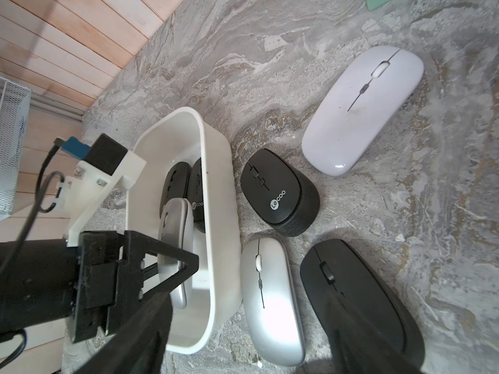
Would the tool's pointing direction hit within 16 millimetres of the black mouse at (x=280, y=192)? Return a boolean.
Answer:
false
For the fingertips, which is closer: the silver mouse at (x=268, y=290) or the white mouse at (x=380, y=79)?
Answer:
That would be the silver mouse.
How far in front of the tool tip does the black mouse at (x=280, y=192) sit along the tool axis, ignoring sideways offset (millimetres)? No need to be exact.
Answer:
That'd be 115 millimetres.
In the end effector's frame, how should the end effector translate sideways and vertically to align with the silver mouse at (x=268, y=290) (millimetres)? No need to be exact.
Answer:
It's 18 millimetres right and 88 millimetres down.
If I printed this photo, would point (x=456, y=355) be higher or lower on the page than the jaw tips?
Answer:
In the photo, point (x=456, y=355) appears lower than the jaw tips.
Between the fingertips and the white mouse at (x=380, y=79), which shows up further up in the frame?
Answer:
In the frame, the white mouse at (x=380, y=79) appears further up.
